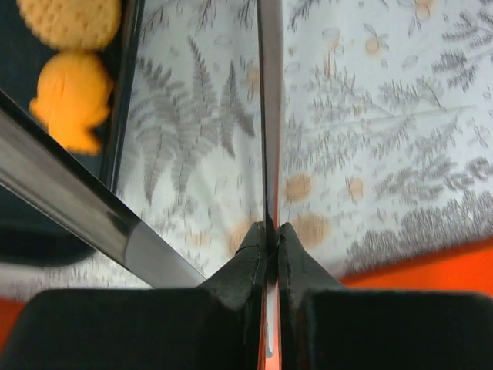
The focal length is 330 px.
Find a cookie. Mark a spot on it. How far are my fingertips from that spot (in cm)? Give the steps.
Where the fingertips would meet: at (273, 230), depth ≈ 14.9 cm
Cookie: at (71, 23), depth ≈ 17.1 cm
Ahead = object depth - fingertip depth = 17.1 - 14.9 = 2.2 cm
Right of the fingertips ≈ -10.5 cm
Down from the fingertips ≈ -10.4 cm
Total distance = √(ahead² + right² + down²) = √(2.2² + (-10.5)² + (-10.4)²) = 14.9 cm
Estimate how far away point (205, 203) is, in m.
0.238
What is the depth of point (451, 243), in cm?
29.0
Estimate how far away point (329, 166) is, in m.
0.242
